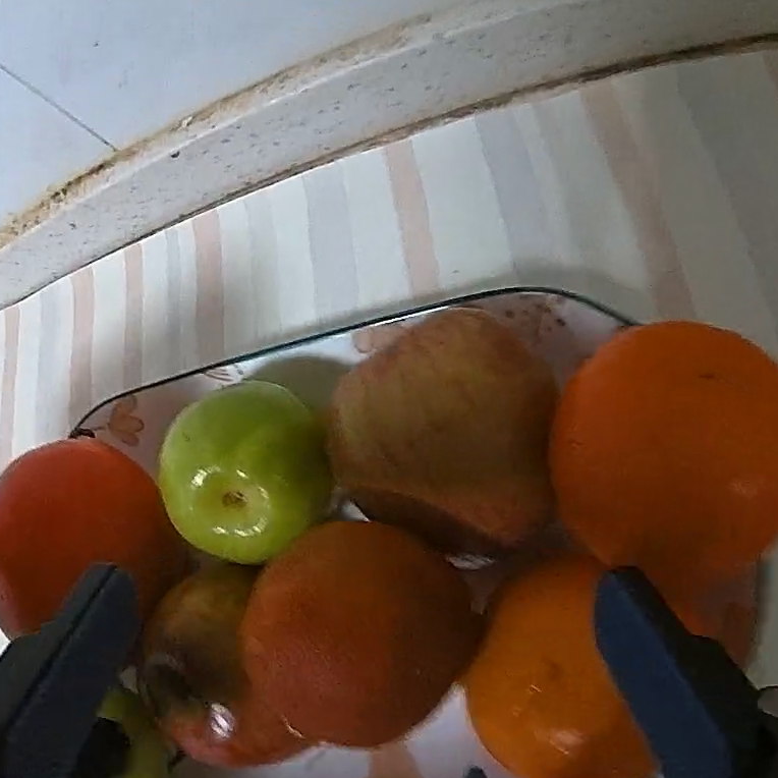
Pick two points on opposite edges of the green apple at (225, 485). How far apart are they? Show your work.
Real size ≈ 5.2 cm
Edge pixels: (176, 526), (313, 414)
Size in pixels = √((313 − 176)² + (526 − 414)²) = 177 px
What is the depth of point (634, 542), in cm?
11.9
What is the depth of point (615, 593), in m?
0.099
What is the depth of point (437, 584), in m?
0.132
